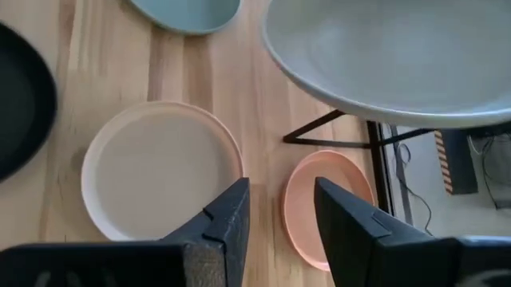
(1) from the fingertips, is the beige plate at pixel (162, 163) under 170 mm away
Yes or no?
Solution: no
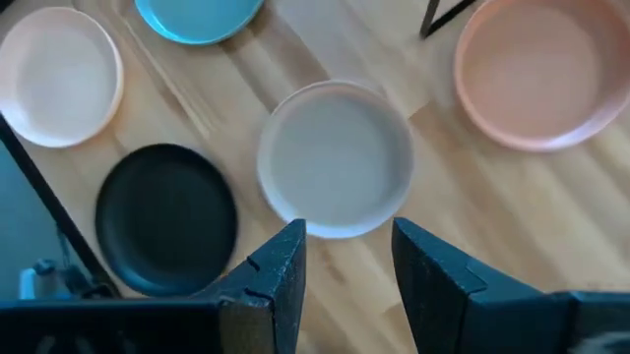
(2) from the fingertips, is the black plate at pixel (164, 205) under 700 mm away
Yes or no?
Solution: yes
